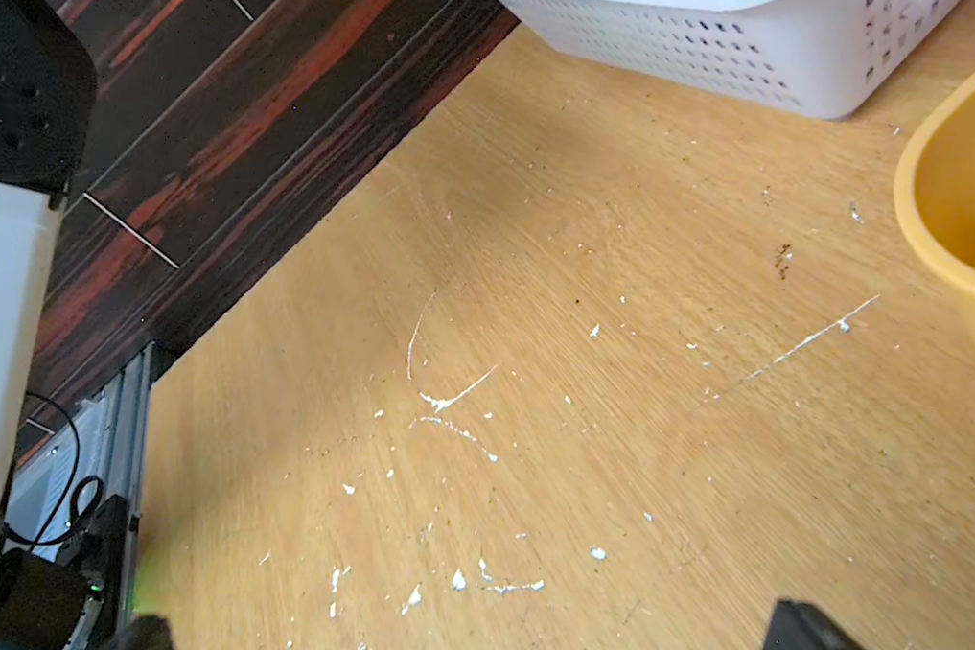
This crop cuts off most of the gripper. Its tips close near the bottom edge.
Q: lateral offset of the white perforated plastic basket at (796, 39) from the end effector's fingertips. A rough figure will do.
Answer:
Probably 14 cm right.
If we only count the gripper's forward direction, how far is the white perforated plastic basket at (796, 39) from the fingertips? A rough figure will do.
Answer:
About 22 cm, forward only.
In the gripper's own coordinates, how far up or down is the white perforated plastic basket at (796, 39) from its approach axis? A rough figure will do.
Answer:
Go 5 cm up.
